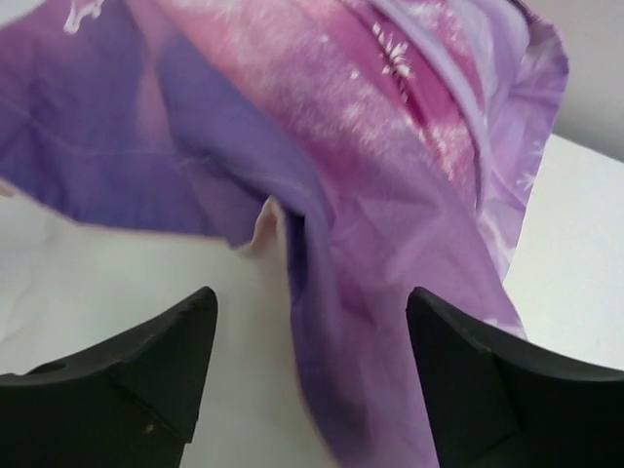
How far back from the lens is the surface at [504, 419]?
about 7.1 cm

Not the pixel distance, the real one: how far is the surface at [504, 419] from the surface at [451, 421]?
about 3.1 cm

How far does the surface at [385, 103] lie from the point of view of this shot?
about 16.6 cm

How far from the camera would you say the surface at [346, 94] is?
about 16.6 cm

